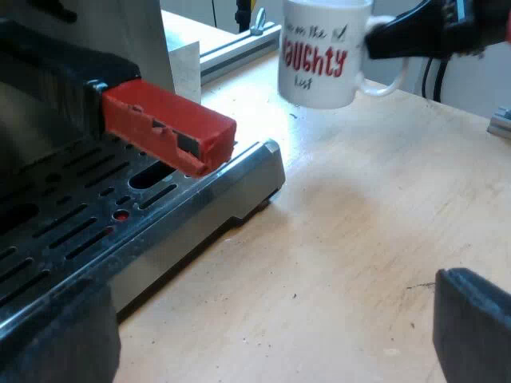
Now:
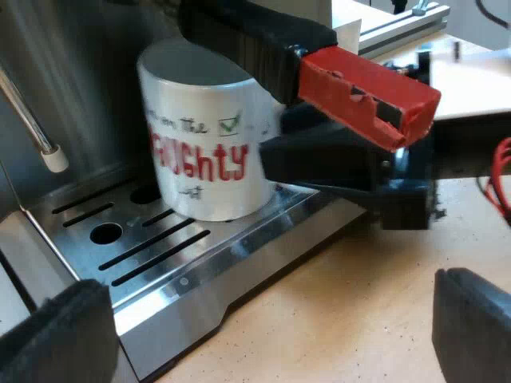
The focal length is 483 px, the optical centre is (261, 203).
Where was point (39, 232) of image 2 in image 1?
out of view
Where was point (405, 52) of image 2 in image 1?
[246, 71]
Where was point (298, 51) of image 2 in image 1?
[97, 86]
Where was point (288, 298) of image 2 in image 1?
[146, 326]
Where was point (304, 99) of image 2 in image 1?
[112, 132]
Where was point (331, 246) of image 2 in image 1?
[188, 266]
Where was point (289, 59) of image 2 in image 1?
[89, 94]
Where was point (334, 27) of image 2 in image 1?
[169, 51]
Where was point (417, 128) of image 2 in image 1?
[217, 155]
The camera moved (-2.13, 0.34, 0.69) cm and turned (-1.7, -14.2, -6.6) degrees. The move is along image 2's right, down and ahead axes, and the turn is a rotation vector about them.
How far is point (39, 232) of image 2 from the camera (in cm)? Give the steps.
Match in image 1: out of view, so can't triangulate
Estimated depth ≈ 30.5 cm
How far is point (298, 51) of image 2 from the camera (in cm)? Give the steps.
Match in image 1: (97, 86)
Lens distortion: small
Corrected for the turn = (97, 86) rotated by (1.7, 14.2, 6.6) degrees = (236, 66)
Shift in x = 236 - 298 = -62 px
Pixels from centre = 236 - 261 = -25 px
Depth = (focal length * move right - pixels from centre * move ahead) / shift = (483 * (-2.13) - (-25) * 0.69) / (-62) = (-1028.79 - (-17.25)) / (-62) = -1011.54 / (-62) = 16.3 cm
